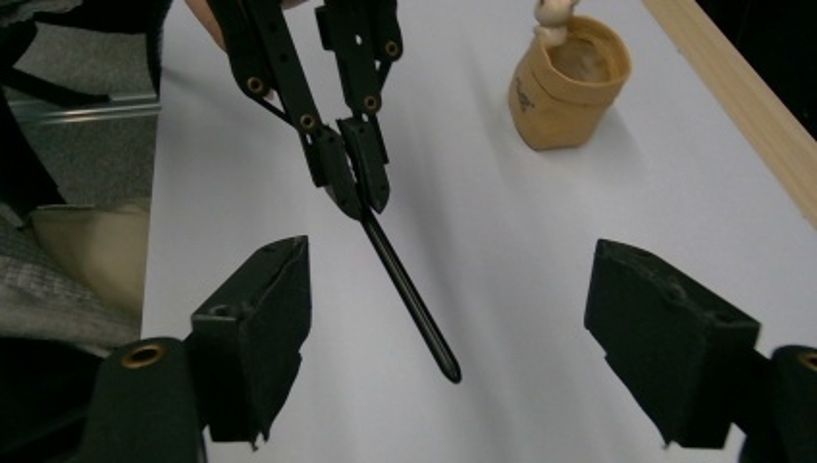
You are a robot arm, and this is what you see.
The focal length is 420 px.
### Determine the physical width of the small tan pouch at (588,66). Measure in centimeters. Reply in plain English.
The estimated width of the small tan pouch at (588,66) is 7.1 centimeters.

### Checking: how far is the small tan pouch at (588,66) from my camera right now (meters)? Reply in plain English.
The distance from the camera to the small tan pouch at (588,66) is 0.340 meters.

